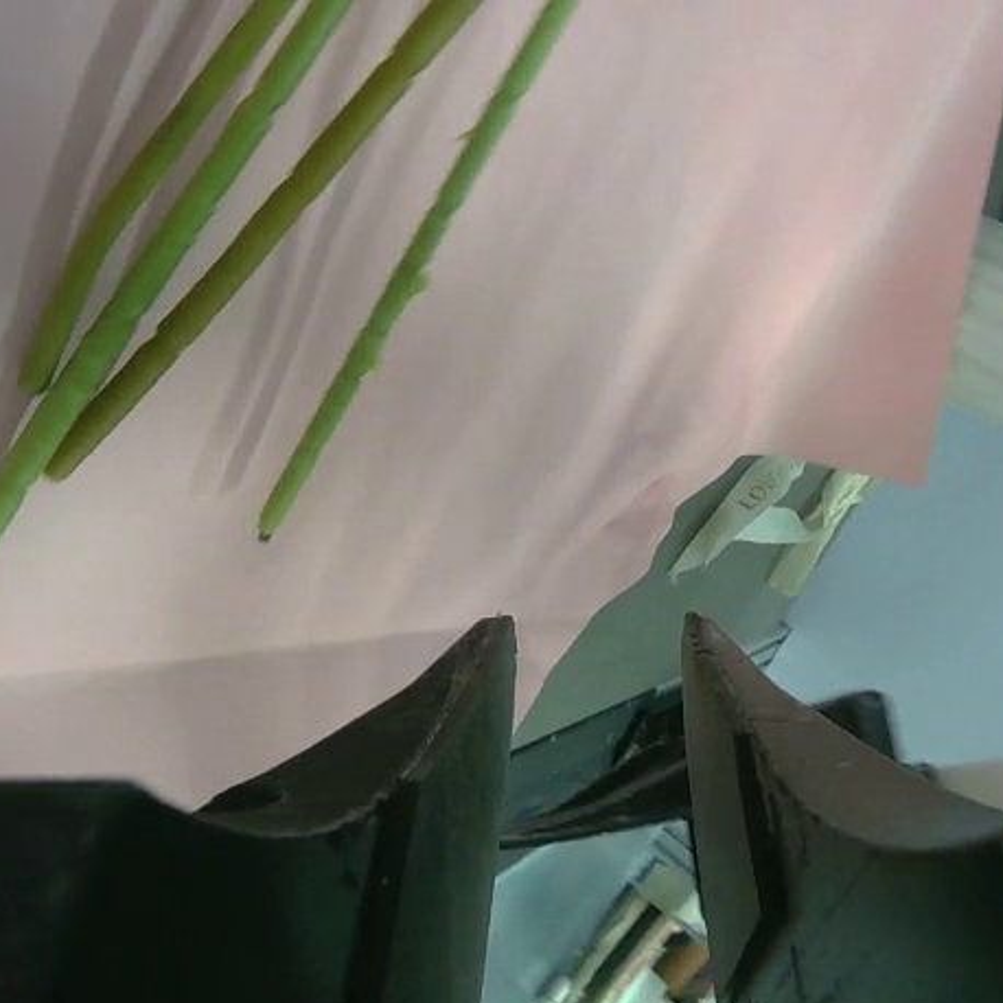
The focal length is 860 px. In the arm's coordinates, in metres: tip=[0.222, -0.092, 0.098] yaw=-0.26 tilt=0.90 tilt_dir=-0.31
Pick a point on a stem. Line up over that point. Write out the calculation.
Stem: at (250, 33)
Going straight down, the gripper lands at: (281, 417)
Offset right in the picture ~ 0.011 m, after correcting for the viewing angle (in raw pixels, the point is left of the landing spot)
Offset up in the picture ~ 0.079 m
Picture right, in the arm's axes = (cos(yaw), sin(yaw)) = (cos(-0.26), sin(-0.26)) = (0.966, -0.257)
Picture up, in the arm's axes = (-sin(yaw), cos(yaw)) = (0.257, 0.966)
Move = offset right * picture right + offset up * picture up = 0.011 * (0.966, -0.257) + 0.079 * (0.257, 0.966) = (0.031, 0.073) m
Target = tip + move = (0.222, -0.092) + (0.031, 0.073) = (0.253, -0.019) m
Distance to move = sqrt(0.031**2 + 0.073**2) = 0.079 m
Lined up already (within 0.02 m)? 0.079 >= 0.02, so no
